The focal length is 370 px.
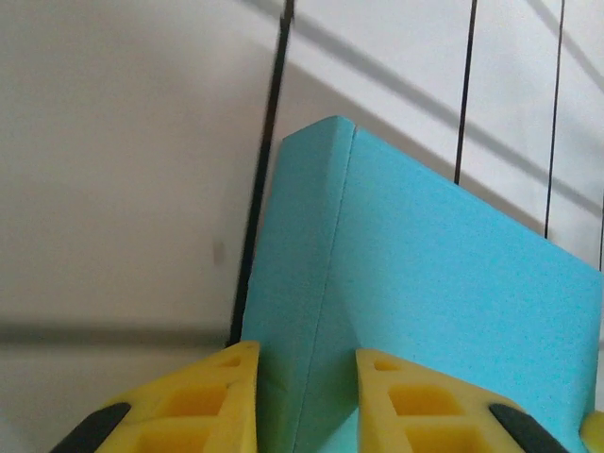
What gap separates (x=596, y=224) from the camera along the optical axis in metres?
0.279

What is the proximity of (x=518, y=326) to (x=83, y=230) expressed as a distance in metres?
0.155

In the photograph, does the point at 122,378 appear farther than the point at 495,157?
No

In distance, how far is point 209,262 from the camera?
10.2 centimetres

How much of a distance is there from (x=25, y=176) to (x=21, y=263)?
1.8cm

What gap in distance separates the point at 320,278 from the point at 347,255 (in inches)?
0.39

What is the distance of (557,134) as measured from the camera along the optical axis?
0.238m

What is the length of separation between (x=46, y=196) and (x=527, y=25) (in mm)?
255

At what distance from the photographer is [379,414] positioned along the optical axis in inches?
2.44

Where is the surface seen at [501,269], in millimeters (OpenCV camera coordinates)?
(76, 15, 139)

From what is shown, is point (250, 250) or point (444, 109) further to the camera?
point (444, 109)

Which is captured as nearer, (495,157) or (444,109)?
(444,109)

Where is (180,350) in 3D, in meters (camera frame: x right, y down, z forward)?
(-0.031, 0.032, 0.097)

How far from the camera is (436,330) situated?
11.5cm

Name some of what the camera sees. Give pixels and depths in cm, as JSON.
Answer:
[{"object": "paper box", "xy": [444, 311], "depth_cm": 11.7}]

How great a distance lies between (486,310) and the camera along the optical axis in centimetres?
13.3

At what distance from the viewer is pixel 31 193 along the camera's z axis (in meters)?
0.079

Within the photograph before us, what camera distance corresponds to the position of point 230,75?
0.347ft
